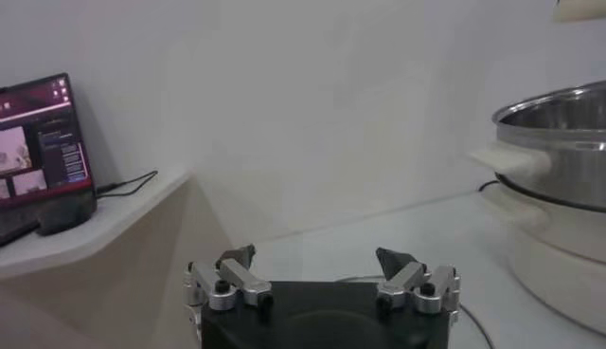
Where along the depth axis is pixel 255,243, counting from the camera? about 727 mm
Now determine: pixel 37,94 or pixel 480,234, which is farther from the camera? pixel 37,94
What's the 3D distance pixel 480,234 to pixel 429,64? about 336 mm
Looking at this photo, what's the depth of pixel 429,64? about 611 mm
what's the real distance pixel 59,62 to pixel 255,243 about 560 mm
Estimate how far from the lens pixel 481,301 is. about 406 mm
Please tell me the depth of pixel 59,62 as seen from the camera. about 635 mm
Would you say pixel 262,198 sits under 1000 mm away from the camera? yes
